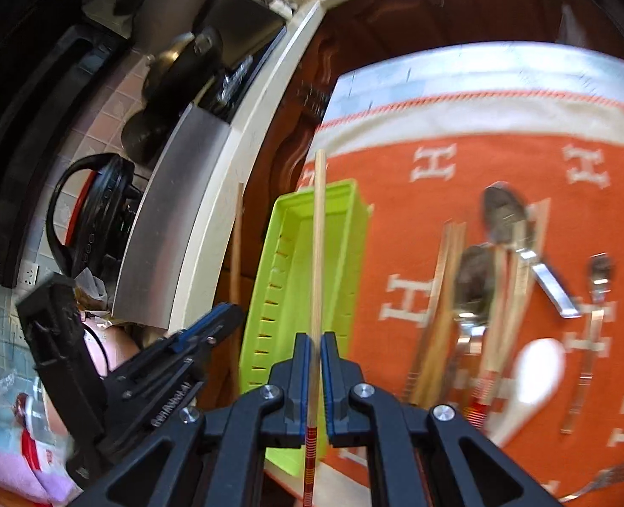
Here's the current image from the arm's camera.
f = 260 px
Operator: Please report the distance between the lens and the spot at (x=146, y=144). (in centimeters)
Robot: 67.9 centimetres
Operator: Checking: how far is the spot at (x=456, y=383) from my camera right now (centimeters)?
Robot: 16.3 centimetres
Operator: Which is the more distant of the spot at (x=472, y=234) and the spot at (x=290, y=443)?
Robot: the spot at (x=472, y=234)
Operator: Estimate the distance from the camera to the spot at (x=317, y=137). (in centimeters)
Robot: 38.6 centimetres
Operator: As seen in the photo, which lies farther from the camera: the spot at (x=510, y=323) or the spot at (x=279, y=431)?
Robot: the spot at (x=510, y=323)
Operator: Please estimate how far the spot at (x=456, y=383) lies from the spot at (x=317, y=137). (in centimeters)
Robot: 37.7 centimetres
